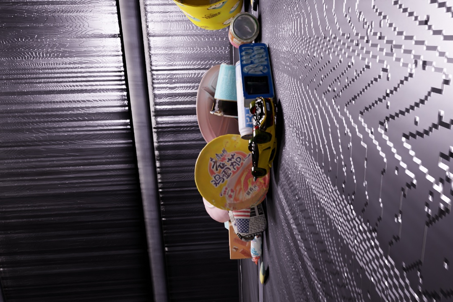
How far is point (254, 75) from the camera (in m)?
0.604
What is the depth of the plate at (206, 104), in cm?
103.0
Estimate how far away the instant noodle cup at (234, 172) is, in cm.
73.8
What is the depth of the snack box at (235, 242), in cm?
99.2
